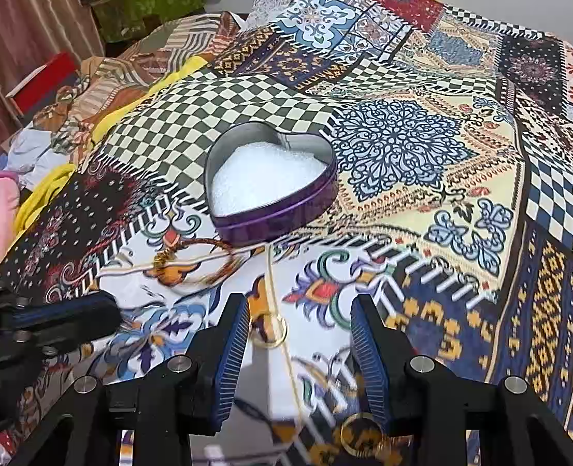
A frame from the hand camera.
I'd like to know which is nearer the camera: the spot at [89, 100] or the spot at [533, 144]. Answer in a sentence.
In this photo, of the spot at [89, 100] and the spot at [533, 144], the one closer to the camera is the spot at [533, 144].
how far apart the spot at [128, 121] and the spot at [292, 193]
Answer in a sentence.
The spot at [128, 121] and the spot at [292, 193] are 10.4 in apart.
Camera-to-spot at [128, 121] range? Tell me briefly.
The spot at [128, 121] is at a depth of 13.4 in.
what depth is the spot at [65, 88] at
Answer in a sentence.
The range from the camera to the spot at [65, 88] is 28.3 in.
Quick one: depth of the spot at [233, 7]? Use a full sentence.
The camera's distance to the spot at [233, 7] comes out to 54.5 in.
Which object, the spot at [385, 112] or the spot at [292, 193], has more distance to the camera? Answer in a sentence.
Of the spot at [385, 112] and the spot at [292, 193], the one farther from the camera is the spot at [385, 112].
How distant is the spot at [385, 112] from the spot at [65, 88]? Answer in a sentence.
The distance from the spot at [65, 88] to the spot at [385, 112] is 36.9 in.
I need the actual distance from the spot at [89, 100] to the spot at [233, 7], not the on-screen one. Answer in a sentence.
The spot at [89, 100] and the spot at [233, 7] sit about 44.3 in from each other.
